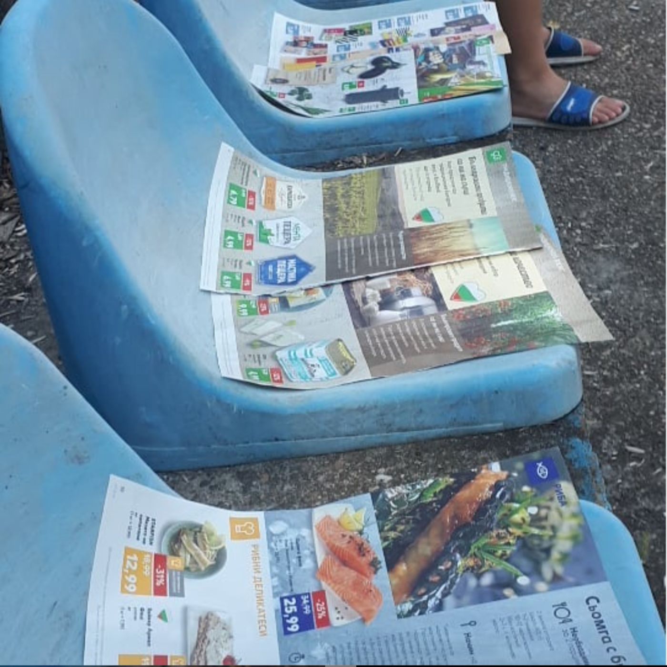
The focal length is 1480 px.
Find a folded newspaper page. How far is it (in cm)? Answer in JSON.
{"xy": [403, 320], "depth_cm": 126.2}
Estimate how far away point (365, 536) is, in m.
1.11
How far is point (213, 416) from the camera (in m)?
1.19
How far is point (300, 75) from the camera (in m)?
1.65
